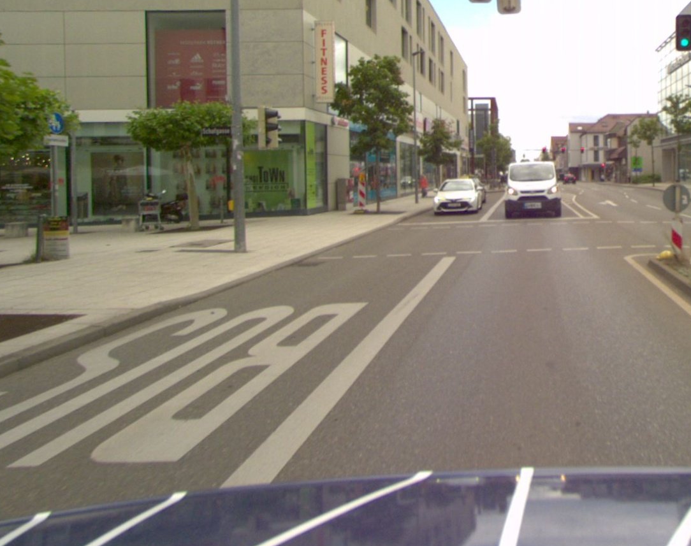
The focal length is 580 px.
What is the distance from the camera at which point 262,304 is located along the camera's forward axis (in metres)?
9.05

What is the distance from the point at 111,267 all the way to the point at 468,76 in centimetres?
7018

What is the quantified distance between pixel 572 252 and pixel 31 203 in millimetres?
23196

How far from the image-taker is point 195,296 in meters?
9.70

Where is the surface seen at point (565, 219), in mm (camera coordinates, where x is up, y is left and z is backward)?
(1631, -7272, -18248)

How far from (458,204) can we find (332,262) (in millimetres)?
11138

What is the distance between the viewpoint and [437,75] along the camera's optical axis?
5098 centimetres

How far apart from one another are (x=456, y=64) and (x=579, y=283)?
60.3m

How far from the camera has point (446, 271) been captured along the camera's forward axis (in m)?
10.3

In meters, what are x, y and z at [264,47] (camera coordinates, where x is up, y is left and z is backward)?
(8.43, 2.84, -22.70)

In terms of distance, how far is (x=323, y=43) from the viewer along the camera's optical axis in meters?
22.9

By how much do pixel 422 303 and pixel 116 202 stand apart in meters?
21.1

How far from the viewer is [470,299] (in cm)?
774

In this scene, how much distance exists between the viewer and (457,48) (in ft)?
208

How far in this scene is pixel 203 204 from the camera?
25.4m

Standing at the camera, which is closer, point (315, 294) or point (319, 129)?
point (315, 294)

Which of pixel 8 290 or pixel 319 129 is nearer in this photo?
pixel 8 290

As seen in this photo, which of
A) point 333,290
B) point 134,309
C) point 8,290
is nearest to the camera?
point 134,309

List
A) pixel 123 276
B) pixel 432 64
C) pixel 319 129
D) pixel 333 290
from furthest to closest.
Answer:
pixel 432 64
pixel 319 129
pixel 123 276
pixel 333 290

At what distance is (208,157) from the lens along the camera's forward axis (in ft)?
81.4

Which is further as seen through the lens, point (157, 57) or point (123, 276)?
point (157, 57)

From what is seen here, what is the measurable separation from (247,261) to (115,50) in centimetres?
1538

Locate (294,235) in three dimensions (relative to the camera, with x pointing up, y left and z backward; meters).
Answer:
(1.08, 1.18, -17.44)
